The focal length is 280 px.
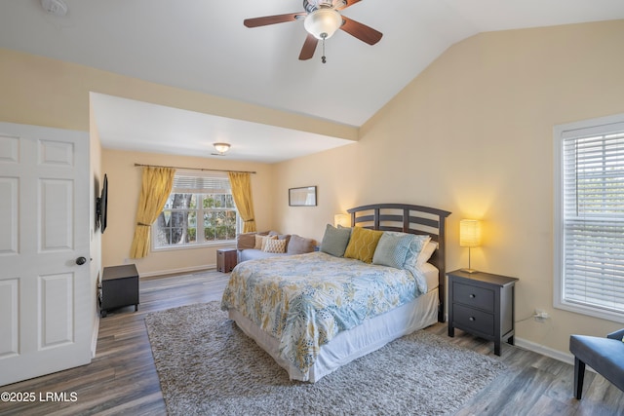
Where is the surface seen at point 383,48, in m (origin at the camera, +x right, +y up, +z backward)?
(0.80, 1.78, -3.12)

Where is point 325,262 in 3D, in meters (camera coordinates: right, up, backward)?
(0.16, -0.68, -3.46)

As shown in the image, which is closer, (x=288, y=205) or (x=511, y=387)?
(x=511, y=387)

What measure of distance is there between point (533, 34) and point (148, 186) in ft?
20.0

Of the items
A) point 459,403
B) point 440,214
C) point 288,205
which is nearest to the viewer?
point 459,403

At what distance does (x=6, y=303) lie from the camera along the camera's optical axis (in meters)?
2.19

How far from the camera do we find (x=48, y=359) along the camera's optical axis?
2.34m

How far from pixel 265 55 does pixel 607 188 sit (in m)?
3.32

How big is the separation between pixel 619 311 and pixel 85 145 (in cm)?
472

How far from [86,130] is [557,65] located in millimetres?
4339

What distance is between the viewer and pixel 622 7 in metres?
2.13

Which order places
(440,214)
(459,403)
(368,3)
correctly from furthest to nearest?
(440,214)
(368,3)
(459,403)

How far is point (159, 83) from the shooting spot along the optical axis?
289 cm

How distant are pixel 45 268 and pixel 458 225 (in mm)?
4093

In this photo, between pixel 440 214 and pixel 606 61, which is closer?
pixel 606 61

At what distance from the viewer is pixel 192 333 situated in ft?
10.1

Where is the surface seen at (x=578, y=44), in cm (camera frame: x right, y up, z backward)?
(236, 145, -247)

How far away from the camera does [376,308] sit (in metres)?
2.64

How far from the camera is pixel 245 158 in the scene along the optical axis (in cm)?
616

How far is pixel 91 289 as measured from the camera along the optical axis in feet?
8.52

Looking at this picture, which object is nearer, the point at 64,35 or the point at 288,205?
the point at 64,35

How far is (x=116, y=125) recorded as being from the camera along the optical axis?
3.56 metres

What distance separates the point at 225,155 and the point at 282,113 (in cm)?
242
